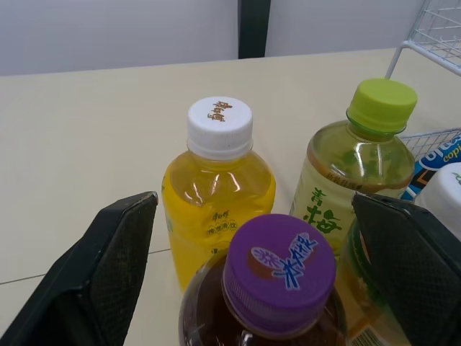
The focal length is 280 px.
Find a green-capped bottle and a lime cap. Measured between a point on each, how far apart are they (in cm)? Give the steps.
Green-capped bottle: pixel (357, 154), depth ≈ 15.3 cm
Lime cap: pixel (383, 104), depth ≈ 13.5 cm
Difference in the image plane ≈ 2.4 cm
Depth difference = 15.3 - 13.5 = 1.8 cm
Straight-line distance = √(difference in the image plane² + depth difference²) = √(2.4² + 1.8²) = 3.0 cm
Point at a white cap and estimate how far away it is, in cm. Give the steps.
Position in the image: (220, 122)
Edge pixels: (188, 128), (251, 128)
Size in the image = 251 - 188 = 63 px
Physical size ≈ 2.8 cm
Distance from the camera = focal length · physical size / size in the image = 280 · 2.8 / 63 = 12.4 cm
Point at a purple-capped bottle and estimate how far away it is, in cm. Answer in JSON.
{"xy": [264, 293], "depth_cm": 6.6}
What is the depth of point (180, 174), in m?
0.14
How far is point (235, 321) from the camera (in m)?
0.08
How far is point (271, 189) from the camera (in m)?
0.14
